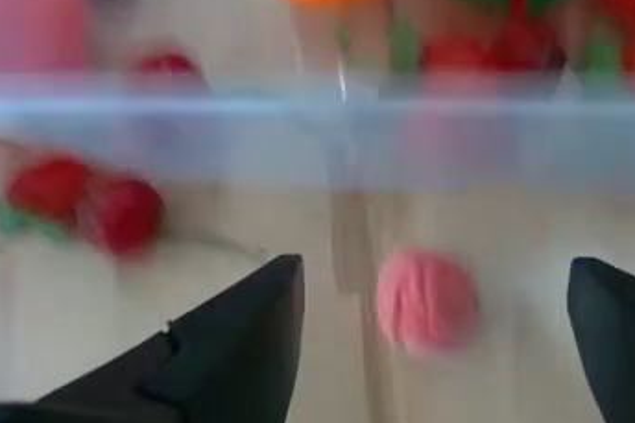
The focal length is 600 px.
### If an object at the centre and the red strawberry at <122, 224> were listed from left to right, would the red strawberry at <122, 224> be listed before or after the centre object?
Before.

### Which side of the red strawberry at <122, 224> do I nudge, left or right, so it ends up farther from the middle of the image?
Right.

